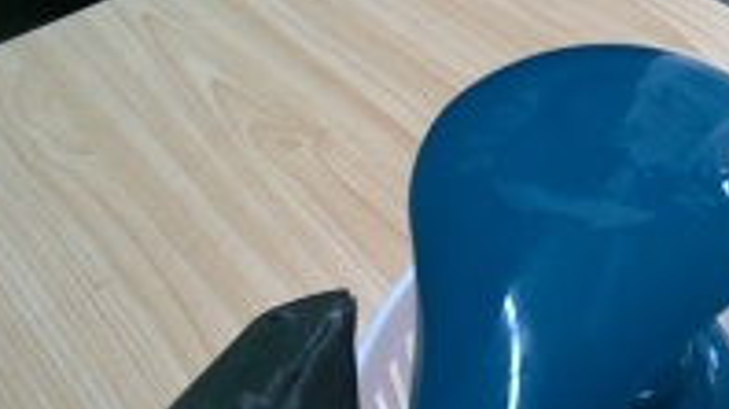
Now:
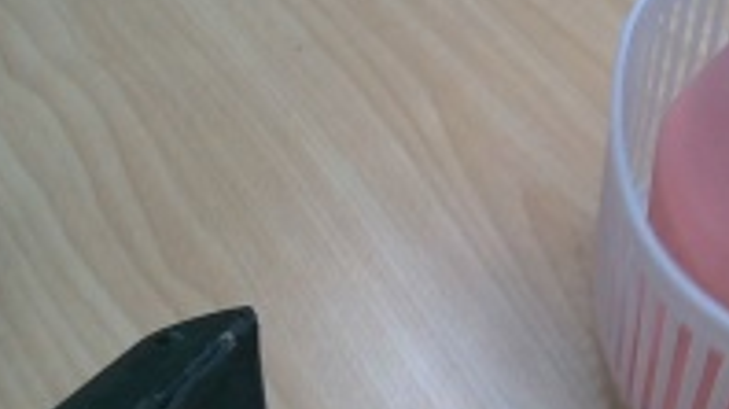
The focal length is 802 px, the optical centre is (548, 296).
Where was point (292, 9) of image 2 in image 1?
[95, 234]
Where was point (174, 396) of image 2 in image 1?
on the gripper
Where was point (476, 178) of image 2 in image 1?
out of view
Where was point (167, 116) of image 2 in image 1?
out of view
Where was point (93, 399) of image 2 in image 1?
on the gripper
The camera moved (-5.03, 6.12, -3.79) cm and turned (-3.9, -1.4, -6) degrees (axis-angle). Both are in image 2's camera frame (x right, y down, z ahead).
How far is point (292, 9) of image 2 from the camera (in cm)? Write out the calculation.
In image 1: (95, 234)
Lens distortion: small
Without the rotation = (95, 234) rotated by (3.9, 1.4, 6) degrees = (128, 134)
Parallax in x = 128 - 292 = -164 px
Pixels from centre = 128 - 548 = -420 px
Depth = (focal length * move right - pixels from centre * move ahead) / parallax = (802 * (-5.03) - (-420) * (-3.79)) / (-164) = (-4034.06 - 1591.8) / (-164) = -5625.86 / (-164) = 34.3 cm
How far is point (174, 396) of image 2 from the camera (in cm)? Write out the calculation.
In image 1: it moves with the camera, so can't triangulate
Estimated depth: about 7.2 cm
